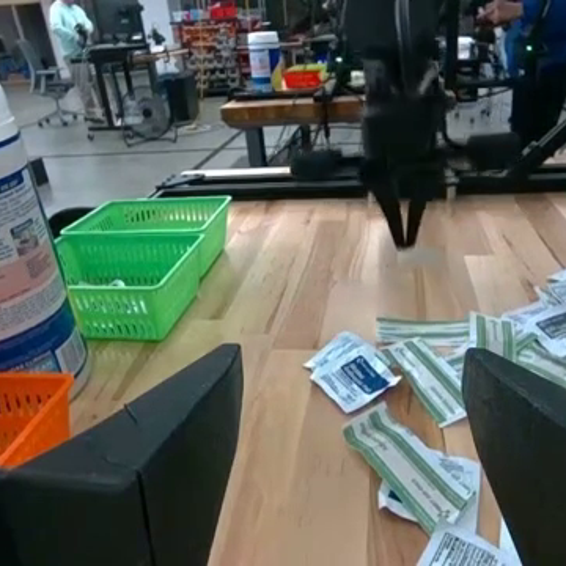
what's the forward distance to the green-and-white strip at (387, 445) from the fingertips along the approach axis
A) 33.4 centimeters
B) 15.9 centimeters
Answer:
B) 15.9 centimeters
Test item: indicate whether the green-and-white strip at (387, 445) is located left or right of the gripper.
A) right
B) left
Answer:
A) right
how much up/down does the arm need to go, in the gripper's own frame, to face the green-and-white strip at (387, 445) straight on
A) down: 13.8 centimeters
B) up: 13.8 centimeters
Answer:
A) down: 13.8 centimeters
